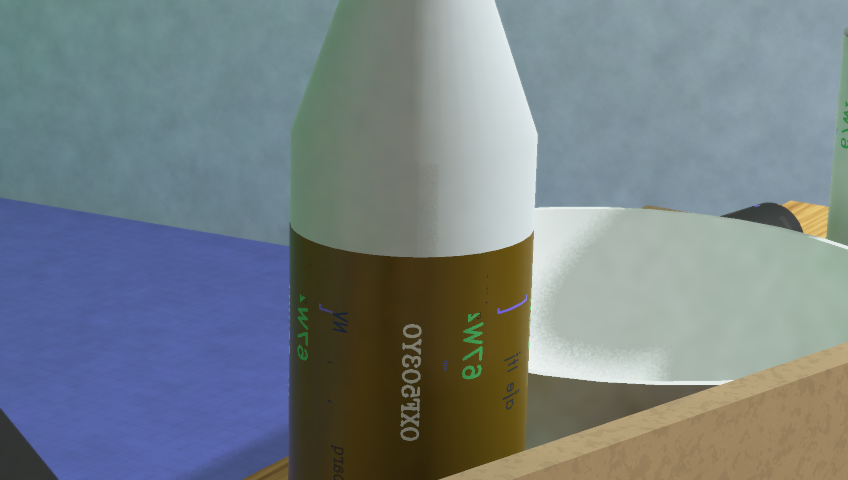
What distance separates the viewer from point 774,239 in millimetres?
680

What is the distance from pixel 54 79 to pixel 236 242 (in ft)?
1.648

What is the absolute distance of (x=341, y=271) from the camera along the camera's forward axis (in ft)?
1.502

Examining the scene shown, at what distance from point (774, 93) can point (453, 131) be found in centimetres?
274.9

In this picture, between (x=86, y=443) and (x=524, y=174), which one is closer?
(x=524, y=174)

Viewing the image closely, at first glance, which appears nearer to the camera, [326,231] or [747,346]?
[326,231]

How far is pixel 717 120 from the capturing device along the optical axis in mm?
3186

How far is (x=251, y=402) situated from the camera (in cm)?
283.4

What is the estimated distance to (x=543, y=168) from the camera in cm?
334.8

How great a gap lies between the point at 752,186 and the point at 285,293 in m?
0.808

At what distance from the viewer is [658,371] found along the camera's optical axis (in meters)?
0.682

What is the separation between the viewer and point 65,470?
257.5 centimetres

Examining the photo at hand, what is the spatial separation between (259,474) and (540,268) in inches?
5.36

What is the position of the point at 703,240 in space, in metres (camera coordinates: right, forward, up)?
(0.099, 0.693, 0.000)

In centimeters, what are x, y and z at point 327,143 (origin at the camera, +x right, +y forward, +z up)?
(-2.2, 45.3, 2.2)

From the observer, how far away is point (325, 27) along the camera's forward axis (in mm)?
3477

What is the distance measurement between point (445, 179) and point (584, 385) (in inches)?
4.08

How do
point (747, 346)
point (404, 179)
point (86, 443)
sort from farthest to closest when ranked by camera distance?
point (86, 443), point (747, 346), point (404, 179)

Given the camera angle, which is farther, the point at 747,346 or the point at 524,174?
the point at 747,346

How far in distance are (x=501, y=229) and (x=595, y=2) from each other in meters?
2.814

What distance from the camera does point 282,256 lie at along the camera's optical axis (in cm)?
355.7

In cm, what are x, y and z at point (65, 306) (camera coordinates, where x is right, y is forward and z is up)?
(-59.5, 324.4, -11.0)

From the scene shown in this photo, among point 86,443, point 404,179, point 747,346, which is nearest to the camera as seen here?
point 404,179
